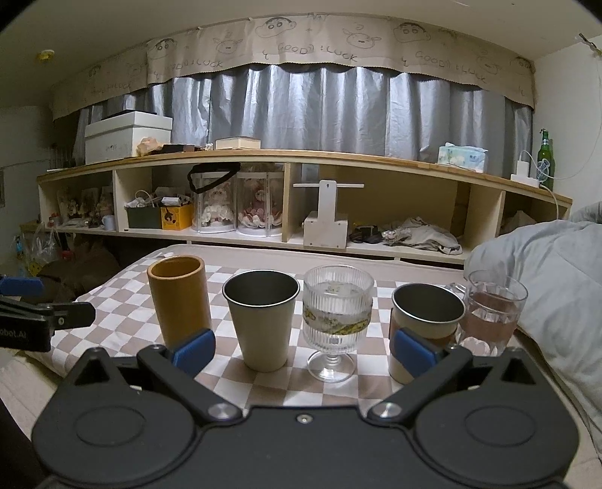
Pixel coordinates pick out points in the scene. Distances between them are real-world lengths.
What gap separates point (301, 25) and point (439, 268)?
1094 millimetres

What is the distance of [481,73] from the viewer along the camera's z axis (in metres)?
0.818

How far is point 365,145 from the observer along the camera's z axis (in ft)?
3.386

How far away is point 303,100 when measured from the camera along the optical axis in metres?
1.013

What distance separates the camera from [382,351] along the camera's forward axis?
358 mm

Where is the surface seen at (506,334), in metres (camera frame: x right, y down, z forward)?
(0.217, 0.080, 0.242)

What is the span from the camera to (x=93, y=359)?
2.67 inches

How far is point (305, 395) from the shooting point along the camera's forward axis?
28.7 cm

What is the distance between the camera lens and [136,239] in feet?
3.221

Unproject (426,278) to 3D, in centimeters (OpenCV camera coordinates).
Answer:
(32.5, 4.6, 71.2)

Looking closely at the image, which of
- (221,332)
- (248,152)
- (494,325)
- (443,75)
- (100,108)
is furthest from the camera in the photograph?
(100,108)

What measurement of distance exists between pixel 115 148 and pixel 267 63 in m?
0.694

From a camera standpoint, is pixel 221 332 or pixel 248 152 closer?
pixel 221 332

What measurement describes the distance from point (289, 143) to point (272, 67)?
0.346 meters

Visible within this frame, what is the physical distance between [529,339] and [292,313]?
478mm

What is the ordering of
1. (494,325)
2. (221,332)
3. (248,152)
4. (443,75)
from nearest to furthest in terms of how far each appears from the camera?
(494,325) < (221,332) < (248,152) < (443,75)

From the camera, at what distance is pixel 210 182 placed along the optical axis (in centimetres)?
91.4

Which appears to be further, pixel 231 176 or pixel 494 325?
pixel 231 176

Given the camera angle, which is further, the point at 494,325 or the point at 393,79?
the point at 393,79

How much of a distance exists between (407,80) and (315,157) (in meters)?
0.596

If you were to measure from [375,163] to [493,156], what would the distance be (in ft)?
2.140

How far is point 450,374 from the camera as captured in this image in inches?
2.73

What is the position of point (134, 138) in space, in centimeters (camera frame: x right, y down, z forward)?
(-63.7, -45.2, 81.9)
